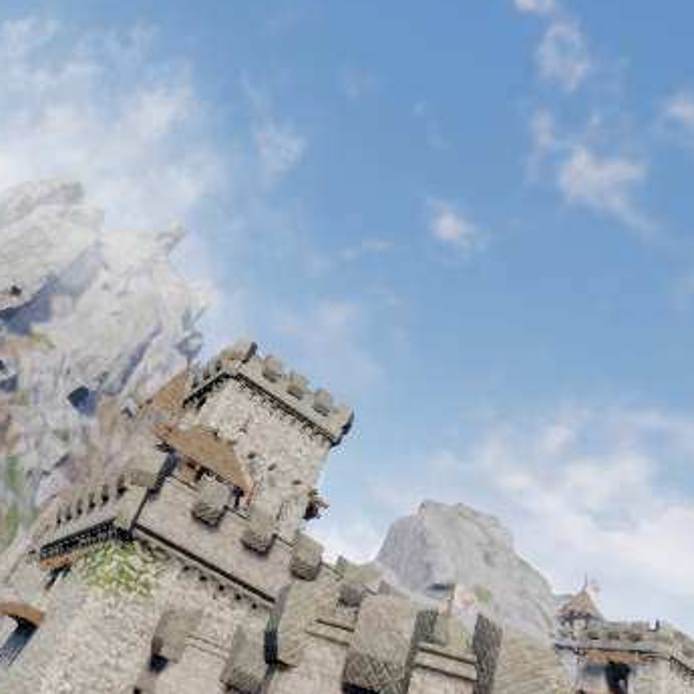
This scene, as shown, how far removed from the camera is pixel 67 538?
124 ft

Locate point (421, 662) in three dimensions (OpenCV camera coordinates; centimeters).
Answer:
(152, 687, 1431)

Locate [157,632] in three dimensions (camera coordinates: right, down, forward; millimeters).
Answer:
(-8158, 12194, 27077)

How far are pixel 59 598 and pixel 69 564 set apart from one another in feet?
10.2

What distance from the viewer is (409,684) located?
46.5 ft

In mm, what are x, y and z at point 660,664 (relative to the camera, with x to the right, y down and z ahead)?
(30060, 31094, 66327)

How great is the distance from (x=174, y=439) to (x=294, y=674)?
96.1ft

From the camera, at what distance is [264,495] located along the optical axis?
155ft

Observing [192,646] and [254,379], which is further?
[254,379]

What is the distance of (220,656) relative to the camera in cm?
2618

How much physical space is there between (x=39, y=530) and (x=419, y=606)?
245 feet

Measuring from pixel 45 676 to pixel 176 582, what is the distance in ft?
21.1

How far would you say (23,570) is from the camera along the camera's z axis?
75.3m

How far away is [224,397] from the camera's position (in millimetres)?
48114

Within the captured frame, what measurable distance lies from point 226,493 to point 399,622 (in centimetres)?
1873

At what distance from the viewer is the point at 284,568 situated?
108 ft

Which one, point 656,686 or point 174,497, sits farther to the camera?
point 656,686

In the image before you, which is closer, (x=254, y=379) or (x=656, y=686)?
(x=254, y=379)

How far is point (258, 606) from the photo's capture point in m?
31.9

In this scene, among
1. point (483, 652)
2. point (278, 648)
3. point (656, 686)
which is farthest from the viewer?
point (656, 686)

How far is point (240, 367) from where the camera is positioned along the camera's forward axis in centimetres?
4904

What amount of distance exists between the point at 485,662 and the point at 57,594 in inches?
1075

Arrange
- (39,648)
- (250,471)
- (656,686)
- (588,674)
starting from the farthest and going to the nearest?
(588,674) → (656,686) → (250,471) → (39,648)
